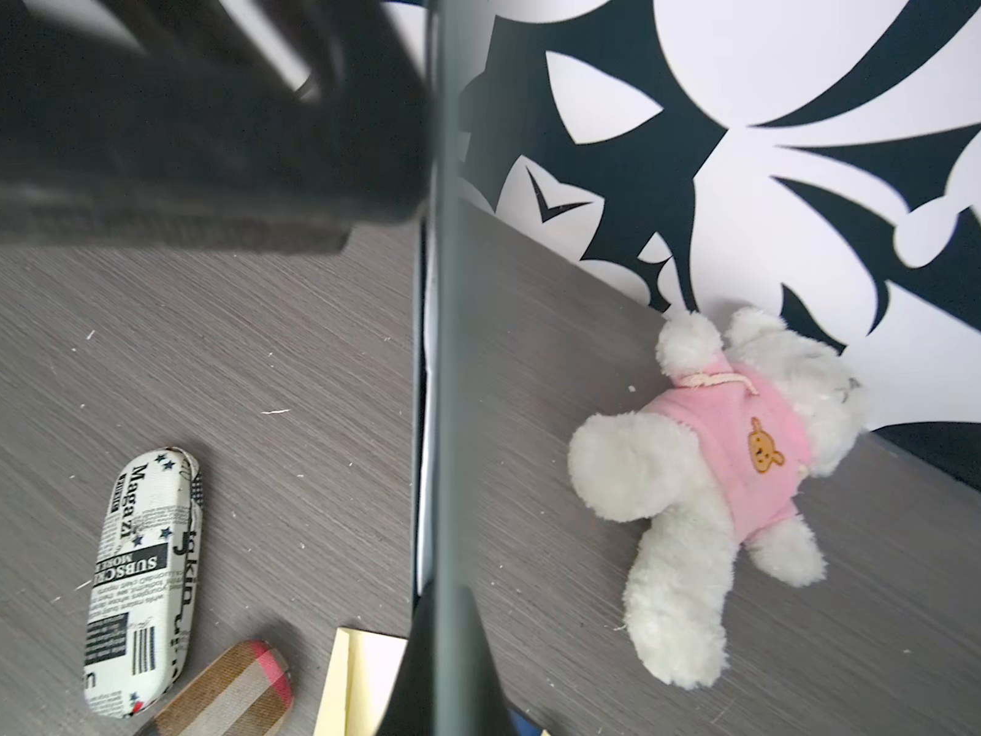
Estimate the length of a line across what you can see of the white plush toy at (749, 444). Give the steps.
Actual size ≈ 26.1 cm
Edges: (624, 595), (830, 348)
Size in the image = √((830 − 624)² + (595 − 348)²) = 322 px
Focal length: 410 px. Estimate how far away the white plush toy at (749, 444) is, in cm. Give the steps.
Depth = focal length × actual size ÷ size in the image = 410 × 26.1 ÷ 322 = 33.2 cm
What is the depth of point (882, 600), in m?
0.372
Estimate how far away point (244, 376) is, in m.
0.383
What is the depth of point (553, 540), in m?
0.356
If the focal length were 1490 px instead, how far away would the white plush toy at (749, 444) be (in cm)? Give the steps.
Depth = focal length × actual size ÷ size in the image = 1490 × 26.1 ÷ 322 = 120.8 cm
